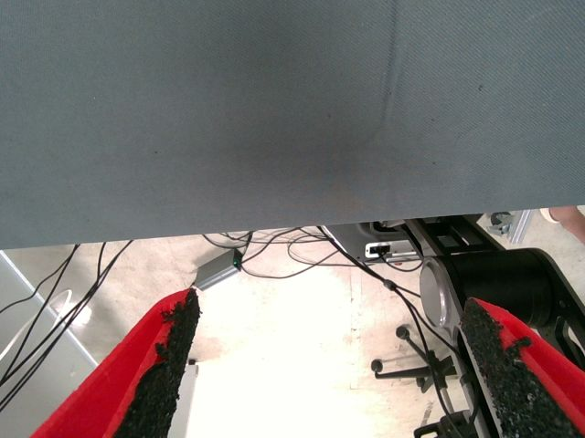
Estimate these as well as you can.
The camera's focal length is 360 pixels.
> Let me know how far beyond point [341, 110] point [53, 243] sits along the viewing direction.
4.7 centimetres
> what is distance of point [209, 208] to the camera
21.8 centimetres
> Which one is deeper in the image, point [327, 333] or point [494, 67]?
Point [327, 333]
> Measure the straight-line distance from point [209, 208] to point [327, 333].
172.8 centimetres
